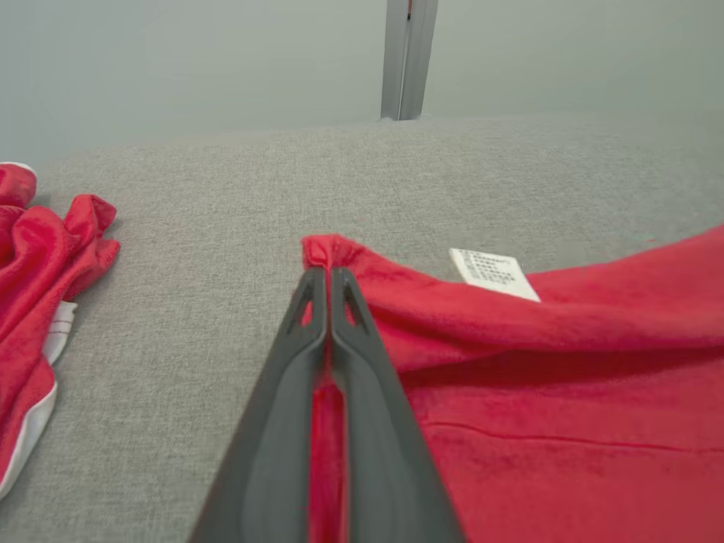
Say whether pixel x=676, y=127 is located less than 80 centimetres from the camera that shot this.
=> Yes.
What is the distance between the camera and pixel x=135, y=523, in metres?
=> 0.113 metres.
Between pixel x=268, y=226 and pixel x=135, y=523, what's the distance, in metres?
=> 0.152 metres.
